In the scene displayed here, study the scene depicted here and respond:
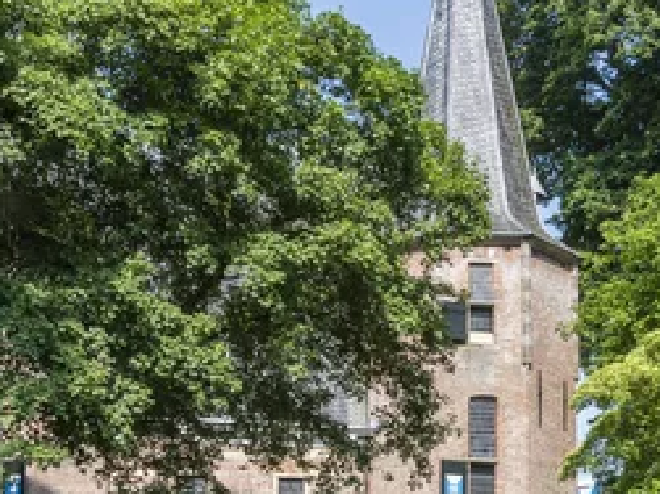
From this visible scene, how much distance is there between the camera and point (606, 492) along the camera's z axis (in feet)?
60.8

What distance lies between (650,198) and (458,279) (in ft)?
20.0

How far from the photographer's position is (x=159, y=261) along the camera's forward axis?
48.5 feet

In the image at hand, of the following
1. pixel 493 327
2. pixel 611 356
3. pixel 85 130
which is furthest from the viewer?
pixel 493 327

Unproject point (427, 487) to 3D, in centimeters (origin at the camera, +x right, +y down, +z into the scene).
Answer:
(183, 453, 2644)

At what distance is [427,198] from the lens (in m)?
16.3

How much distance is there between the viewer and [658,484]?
15.6 metres

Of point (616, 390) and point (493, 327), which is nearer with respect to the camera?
point (616, 390)

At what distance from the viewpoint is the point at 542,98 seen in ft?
108

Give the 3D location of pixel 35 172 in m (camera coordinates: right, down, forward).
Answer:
(-2.89, -0.73, 14.16)

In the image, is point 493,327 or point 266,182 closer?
point 266,182

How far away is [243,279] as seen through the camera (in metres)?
14.4

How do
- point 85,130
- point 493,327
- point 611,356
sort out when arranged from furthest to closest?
point 493,327, point 611,356, point 85,130

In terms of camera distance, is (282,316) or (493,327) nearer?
(282,316)

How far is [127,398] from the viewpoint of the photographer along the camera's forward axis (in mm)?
13116

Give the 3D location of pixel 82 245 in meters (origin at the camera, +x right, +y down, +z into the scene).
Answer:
(-2.48, -0.01, 14.44)

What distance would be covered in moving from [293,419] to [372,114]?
365cm

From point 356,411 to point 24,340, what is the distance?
56.7ft

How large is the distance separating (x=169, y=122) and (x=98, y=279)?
5.51 feet

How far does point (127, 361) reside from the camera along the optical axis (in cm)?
1369

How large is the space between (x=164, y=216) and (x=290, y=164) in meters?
1.41

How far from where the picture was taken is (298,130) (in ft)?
49.1

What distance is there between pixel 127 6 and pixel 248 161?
6.44 feet
